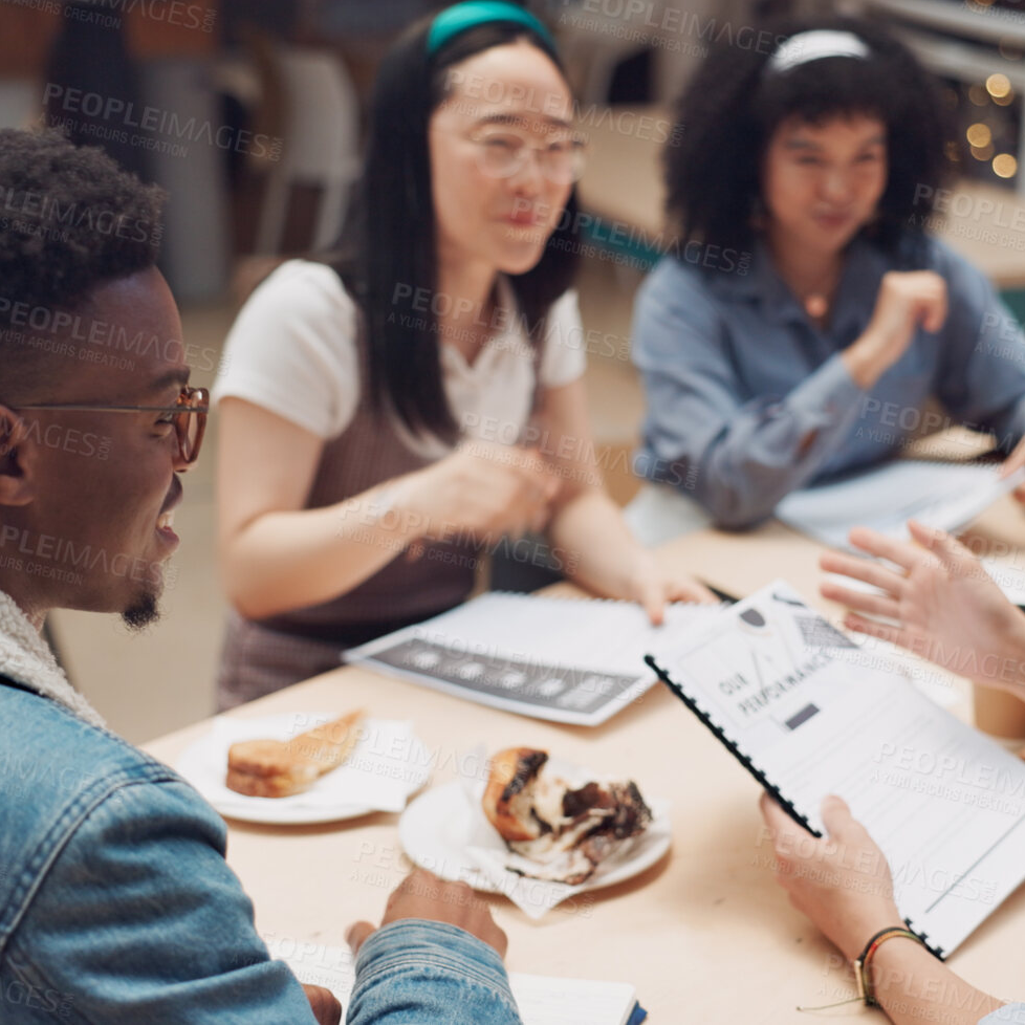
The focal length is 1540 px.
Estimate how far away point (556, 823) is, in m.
1.324
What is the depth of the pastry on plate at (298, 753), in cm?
141.7
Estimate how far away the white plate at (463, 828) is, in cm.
134.7
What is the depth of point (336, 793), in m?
1.448
